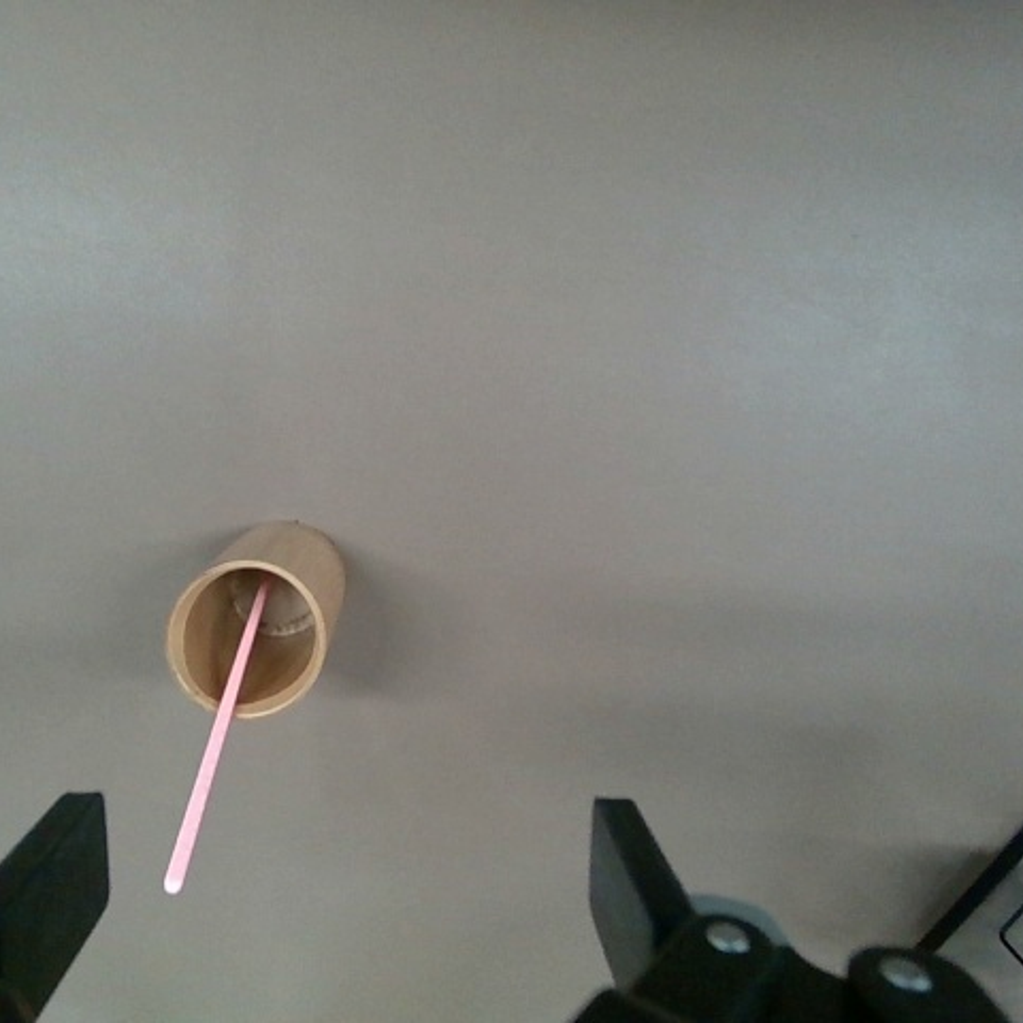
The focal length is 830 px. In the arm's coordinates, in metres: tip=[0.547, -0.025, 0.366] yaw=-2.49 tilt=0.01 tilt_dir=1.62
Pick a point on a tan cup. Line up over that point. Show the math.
Tan cup: pixel (290, 553)
Where the gripper would land: (393, 536)
Error right in the picture ≈ -0.054 m
Error up in the picture ≈ 0.003 m
Picture right, in the arm's axes = (cos(yaw), sin(yaw)) = (cos(-2.49), sin(-2.49)) = (-0.795, -0.606)
Picture up, in the arm's axes = (-sin(yaw), cos(yaw)) = (0.606, -0.795)
Move = error right * picture right + error up * picture up = -0.054 * (-0.795, -0.606) + 0.003 * (0.606, -0.795) = (0.045, 0.030) m
New position = tip + move = (0.547, -0.025) + (0.045, 0.030) = (0.592, 0.005) m
Distance to move = sqrt(0.045^2 + 0.030^2) = 0.054 m
Lined up to begin with (within 0.02 m)? 0.054 >= 0.02, so no
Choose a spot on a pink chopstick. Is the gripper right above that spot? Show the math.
Pink chopstick: pixel (190, 821)
Where the gripper would land: (393, 536)
Error right in the picture ≈ -0.087 m
Error up in the picture ≈ -0.099 m
Picture right, in the arm's axes = (cos(yaw), sin(yaw)) = (cos(-2.49), sin(-2.49)) = (-0.795, -0.606)
Picture up, in the arm's axes = (-sin(yaw), cos(yaw)) = (0.606, -0.795)
Move = error right * picture right + error up * picture up = -0.087 * (-0.795, -0.606) + (-0.099) * (0.606, -0.795) = (0.009, 0.131) m
New position = tip + move = (0.547, -0.025) + (0.009, 0.131) = (0.556, 0.106) m
Distance to move = sqrt(0.009^2 + 0.131^2) = 0.131 m
Lined up (within 0.02 m)? 0.131 >= 0.02, so no
